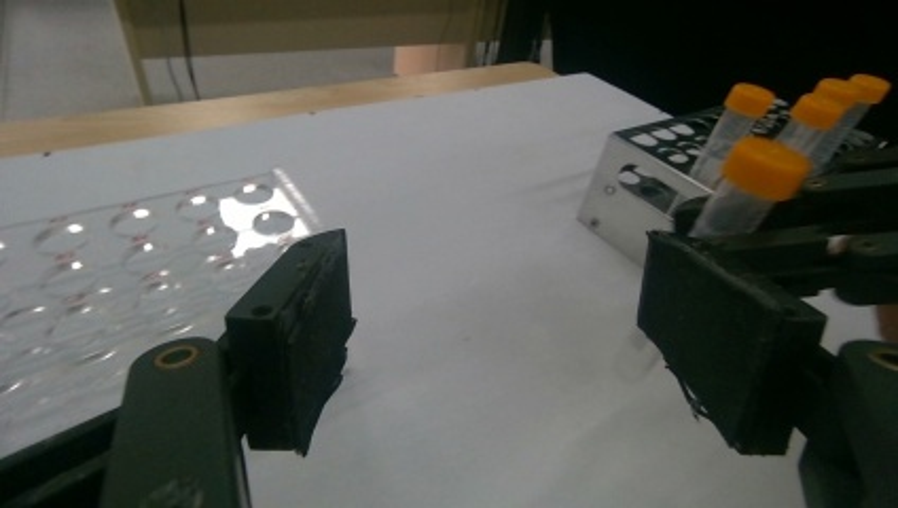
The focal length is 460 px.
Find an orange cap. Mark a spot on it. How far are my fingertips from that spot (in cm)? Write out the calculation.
Where the fingertips would meet: pixel (489, 261), depth: about 11.2 cm
Orange cap: pixel (765, 168), depth: about 13.1 cm
Ahead = object depth - fingertip depth = 13.1 - 11.2 = 1.9 cm
Right of the fingertips: about 8.1 cm
Down from the fingertips: about -2.7 cm
Distance = sqrt(ahead^2 + right^2 + down^2) = sqrt(1.9^2 + 8.1^2 + (-2.7)^2) = 8.7 cm
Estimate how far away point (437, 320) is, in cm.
26.1
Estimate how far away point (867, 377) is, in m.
0.057
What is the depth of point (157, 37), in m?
1.279
